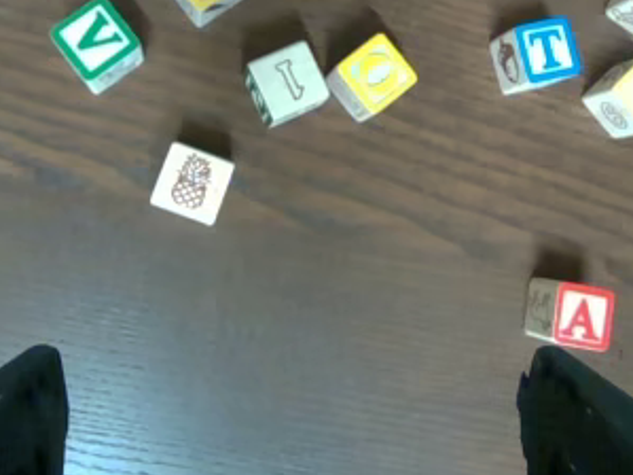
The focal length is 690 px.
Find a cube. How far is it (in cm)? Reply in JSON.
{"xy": [94, 37], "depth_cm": 31.1}
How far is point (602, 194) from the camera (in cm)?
37.3
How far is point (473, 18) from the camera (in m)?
0.373
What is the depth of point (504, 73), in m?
0.362
